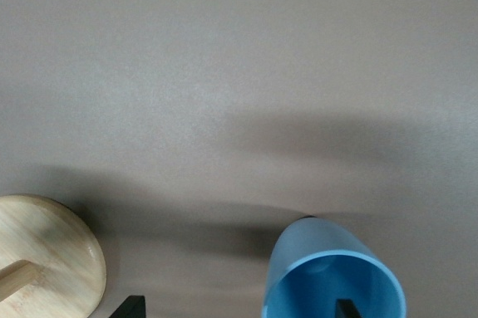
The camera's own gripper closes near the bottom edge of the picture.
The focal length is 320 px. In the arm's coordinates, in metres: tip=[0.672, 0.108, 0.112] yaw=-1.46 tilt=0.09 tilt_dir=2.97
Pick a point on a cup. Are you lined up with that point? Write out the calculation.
Cup: at (325, 266)
Where the gripper would land: (252, 244)
Gap right in the image ≈ 0.063 m
Gap up in the image ≈ -0.021 m
Image right, in the arm's axes = (cos(yaw), sin(yaw)) = (cos(-1.46), sin(-1.46)) = (0.111, -0.994)
Image up, in the arm's axes = (-sin(yaw), cos(yaw)) = (0.994, 0.111)
Move = gap right × image right + gap up × image up = 0.063 × (0.111, -0.994) + (-0.021) × (0.994, 0.111) = (-0.014, -0.065) m
Target = tip + move = (0.672, 0.108) + (-0.014, -0.065) = (0.658, 0.043) m
Distance to move = √((-0.014)² + (-0.065)²) = 0.066 m
Lined up (within 0.02 m)? 0.066 ≥ 0.02, so no
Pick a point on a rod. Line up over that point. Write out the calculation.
Rod: at (12, 280)
Where the gripper would land: (252, 244)
Gap right in the image ≈ -0.189 m
Gap up in the image ≈ -0.017 m
Image right, in the arm's axes = (cos(yaw), sin(yaw)) = (cos(-1.46), sin(-1.46)) = (0.111, -0.994)
Image up, in the arm's axes = (-sin(yaw), cos(yaw)) = (0.994, 0.111)
Move = gap right × image right + gap up × image up = -0.189 × (0.111, -0.994) + (-0.017) × (0.994, 0.111) = (-0.038, 0.186) m
Target = tip + move = (0.672, 0.108) + (-0.038, 0.186) = (0.634, 0.294) m
Distance to move = √((-0.038)² + 0.186²) = 0.190 m
Lined up before moving (within 0.02 m)? 0.190 ≥ 0.02, so no
